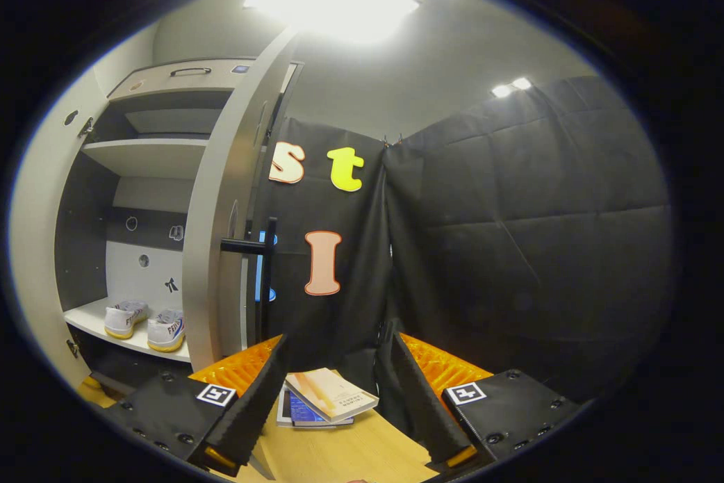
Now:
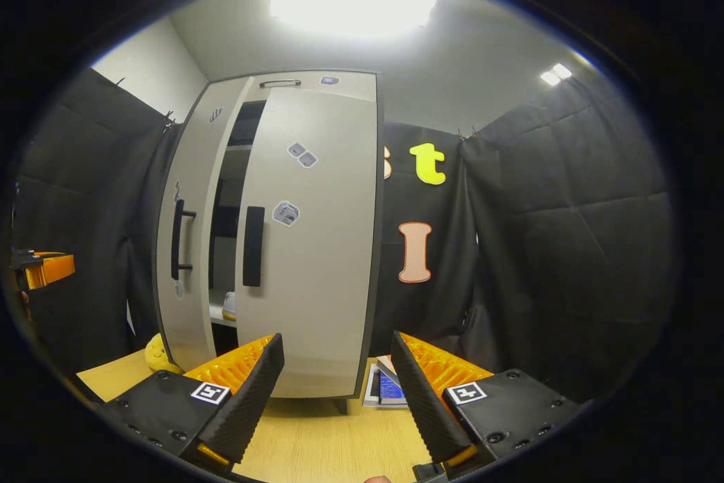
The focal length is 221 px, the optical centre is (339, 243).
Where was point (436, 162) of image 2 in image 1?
[354, 168]
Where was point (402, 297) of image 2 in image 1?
[310, 310]
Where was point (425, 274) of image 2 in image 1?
[334, 287]
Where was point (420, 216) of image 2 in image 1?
[329, 224]
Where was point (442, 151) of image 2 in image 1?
[363, 156]
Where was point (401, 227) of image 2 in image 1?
[308, 236]
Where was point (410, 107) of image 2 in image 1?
[338, 109]
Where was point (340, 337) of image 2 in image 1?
hidden
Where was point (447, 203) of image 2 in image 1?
[361, 212]
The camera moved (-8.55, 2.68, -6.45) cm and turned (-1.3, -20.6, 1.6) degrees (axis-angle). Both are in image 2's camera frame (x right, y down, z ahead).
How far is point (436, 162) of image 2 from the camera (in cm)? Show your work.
In image 1: (354, 168)
Lens distortion: too large to triangulate
Depth: about 100.8 cm
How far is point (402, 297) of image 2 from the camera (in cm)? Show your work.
In image 1: (310, 310)
Lens distortion: too large to triangulate
Depth: about 97.7 cm
